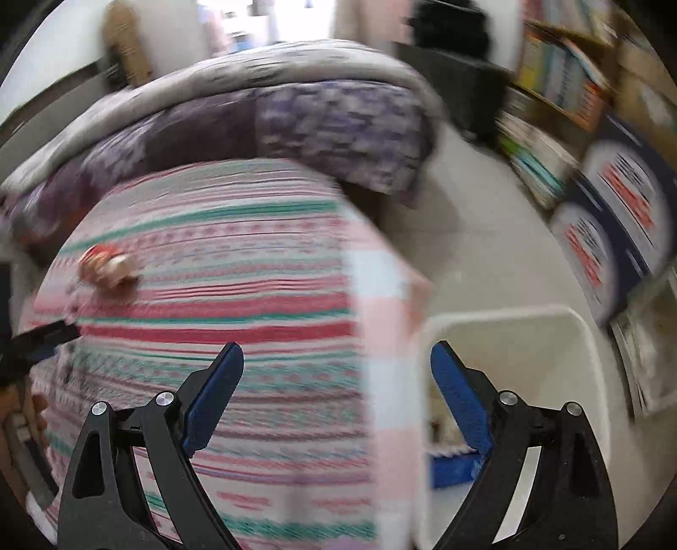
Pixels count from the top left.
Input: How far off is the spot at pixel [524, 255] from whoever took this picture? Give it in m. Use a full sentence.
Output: The distance from the camera to the spot at pixel [524, 255] is 0.580 m.
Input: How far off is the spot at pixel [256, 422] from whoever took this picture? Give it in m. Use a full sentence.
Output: The distance from the camera to the spot at pixel [256, 422] is 0.163 m.
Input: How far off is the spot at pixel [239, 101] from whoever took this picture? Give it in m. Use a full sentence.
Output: The distance from the camera to the spot at pixel [239, 101] is 0.359 m.
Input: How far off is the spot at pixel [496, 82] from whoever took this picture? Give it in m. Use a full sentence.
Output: The distance from the camera to the spot at pixel [496, 82] is 0.664 m.
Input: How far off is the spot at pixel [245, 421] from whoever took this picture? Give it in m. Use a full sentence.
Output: The distance from the camera to the spot at pixel [245, 421] is 0.163 m.
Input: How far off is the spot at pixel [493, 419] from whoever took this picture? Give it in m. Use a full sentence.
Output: The distance from the camera to the spot at pixel [493, 419] is 0.060 m.
